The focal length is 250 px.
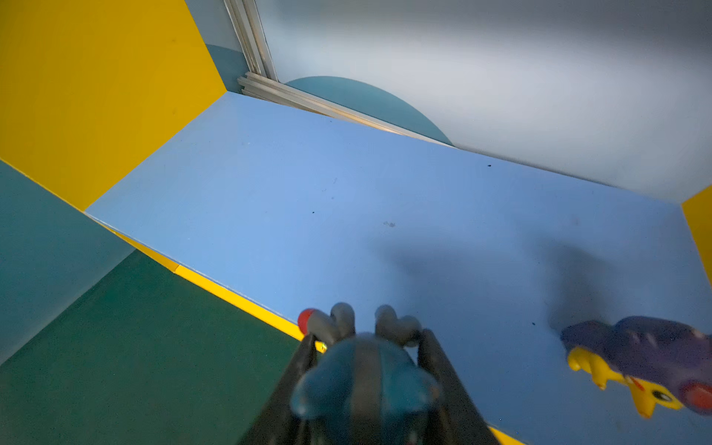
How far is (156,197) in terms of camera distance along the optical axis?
9.23 inches

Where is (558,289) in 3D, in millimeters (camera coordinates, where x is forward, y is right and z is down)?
(175, 142, 53)

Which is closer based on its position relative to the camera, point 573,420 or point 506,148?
point 573,420

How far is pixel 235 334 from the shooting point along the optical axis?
0.304 metres

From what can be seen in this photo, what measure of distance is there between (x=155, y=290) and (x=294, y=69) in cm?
38.9

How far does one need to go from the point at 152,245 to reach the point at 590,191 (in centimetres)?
38.1

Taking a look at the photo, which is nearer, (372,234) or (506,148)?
(372,234)

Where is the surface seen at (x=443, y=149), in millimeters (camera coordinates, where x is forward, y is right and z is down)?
(262, 91, -58)

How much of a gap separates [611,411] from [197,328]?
0.383 metres

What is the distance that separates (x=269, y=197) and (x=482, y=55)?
10.80 inches

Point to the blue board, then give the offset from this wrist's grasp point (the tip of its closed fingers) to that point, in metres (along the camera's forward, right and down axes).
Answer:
(346, 191), offset (0.139, -0.010, -0.066)

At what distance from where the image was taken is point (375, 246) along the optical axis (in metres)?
0.201

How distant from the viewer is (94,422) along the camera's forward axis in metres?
0.263

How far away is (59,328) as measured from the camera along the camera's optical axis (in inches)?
12.55

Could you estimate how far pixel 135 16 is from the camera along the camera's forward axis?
218 millimetres

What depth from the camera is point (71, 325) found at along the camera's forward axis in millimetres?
320

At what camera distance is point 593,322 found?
5.69 inches
